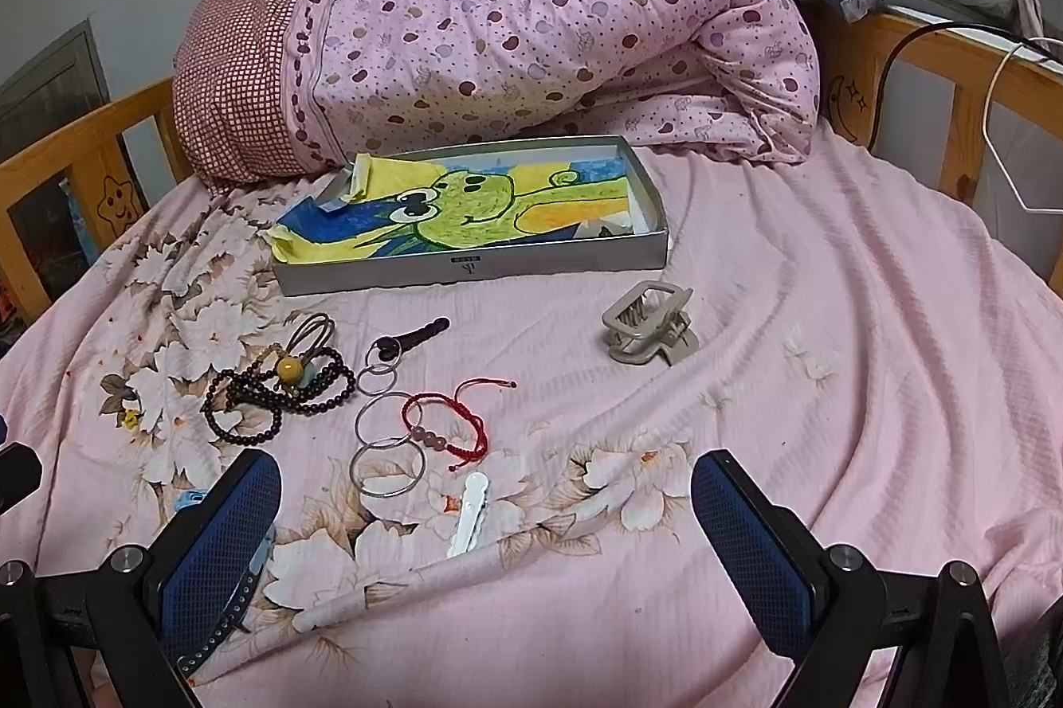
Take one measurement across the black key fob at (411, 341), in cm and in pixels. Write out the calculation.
Actual span ≈ 5.2 cm
Edges: (376, 354), (443, 331)
Apparent span = √((443 - 376)² + (354 - 331)²) = 71 px
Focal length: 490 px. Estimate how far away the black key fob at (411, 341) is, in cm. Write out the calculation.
Distance = focal length · actual span / apparent span = 490 · 5.2 / 71 = 35.9 cm
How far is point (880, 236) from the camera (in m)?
0.319
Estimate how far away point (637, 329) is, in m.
0.292
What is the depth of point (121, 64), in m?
1.086
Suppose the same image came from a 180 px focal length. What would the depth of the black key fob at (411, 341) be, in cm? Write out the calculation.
Distance = focal length · actual span / apparent span = 180 · 5.2 / 71 = 13.2 cm
